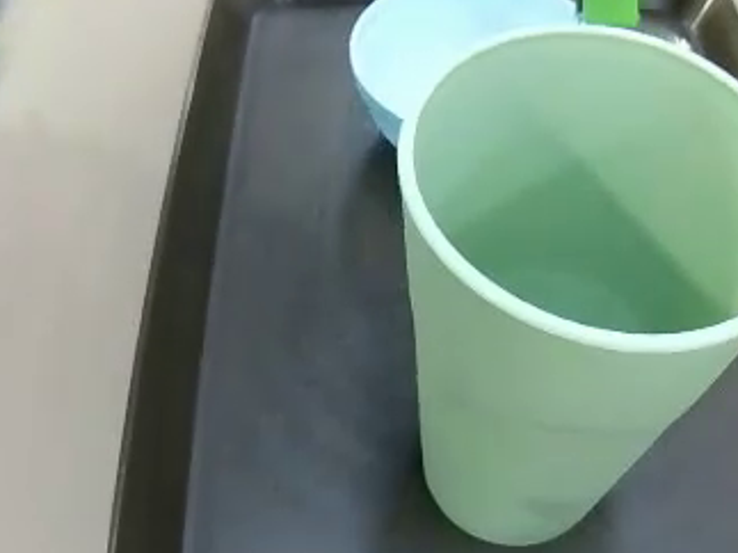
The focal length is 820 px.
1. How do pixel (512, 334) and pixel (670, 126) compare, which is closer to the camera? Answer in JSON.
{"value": "pixel (512, 334)"}
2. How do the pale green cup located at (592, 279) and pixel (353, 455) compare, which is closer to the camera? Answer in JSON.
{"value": "pale green cup located at (592, 279)"}
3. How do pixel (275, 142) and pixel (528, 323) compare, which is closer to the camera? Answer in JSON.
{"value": "pixel (528, 323)"}
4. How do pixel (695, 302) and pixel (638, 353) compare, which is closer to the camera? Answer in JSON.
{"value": "pixel (638, 353)"}
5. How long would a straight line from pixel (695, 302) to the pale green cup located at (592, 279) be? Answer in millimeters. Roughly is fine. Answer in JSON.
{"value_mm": 44}
